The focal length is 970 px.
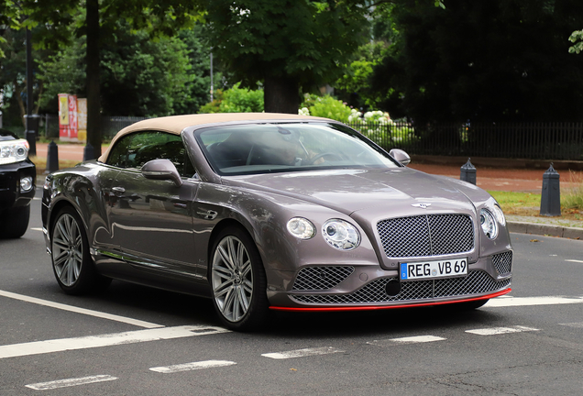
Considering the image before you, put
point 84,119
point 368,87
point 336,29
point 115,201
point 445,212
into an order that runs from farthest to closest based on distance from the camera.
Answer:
point 84,119
point 368,87
point 336,29
point 115,201
point 445,212

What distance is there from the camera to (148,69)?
198 ft

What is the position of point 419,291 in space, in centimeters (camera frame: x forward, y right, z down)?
(643, 84, 61)

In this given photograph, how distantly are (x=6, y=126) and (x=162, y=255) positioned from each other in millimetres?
74971

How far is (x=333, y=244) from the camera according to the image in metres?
6.24

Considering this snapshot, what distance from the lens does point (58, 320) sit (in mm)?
7262

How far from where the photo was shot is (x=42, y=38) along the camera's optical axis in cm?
2858

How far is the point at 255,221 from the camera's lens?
6410 mm

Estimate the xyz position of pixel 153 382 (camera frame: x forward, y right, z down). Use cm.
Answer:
(525, -75, 100)

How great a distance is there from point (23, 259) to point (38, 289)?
81.0 inches

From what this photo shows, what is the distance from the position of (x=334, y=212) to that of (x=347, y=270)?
39 centimetres

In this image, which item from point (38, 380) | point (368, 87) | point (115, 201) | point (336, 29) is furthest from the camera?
point (368, 87)

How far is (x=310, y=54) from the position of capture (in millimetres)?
24844

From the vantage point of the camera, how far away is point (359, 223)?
6.28 meters

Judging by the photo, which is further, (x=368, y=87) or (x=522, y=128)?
(x=368, y=87)

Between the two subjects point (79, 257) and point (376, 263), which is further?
point (79, 257)

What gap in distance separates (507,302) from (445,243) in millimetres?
1667

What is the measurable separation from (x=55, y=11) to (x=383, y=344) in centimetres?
2377

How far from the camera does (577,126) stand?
28781 millimetres

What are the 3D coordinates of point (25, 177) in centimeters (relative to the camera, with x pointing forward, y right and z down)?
(1241, -340, -26)

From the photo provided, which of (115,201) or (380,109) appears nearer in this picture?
(115,201)

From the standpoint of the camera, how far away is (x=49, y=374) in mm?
5488

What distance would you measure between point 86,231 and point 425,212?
3.24 meters
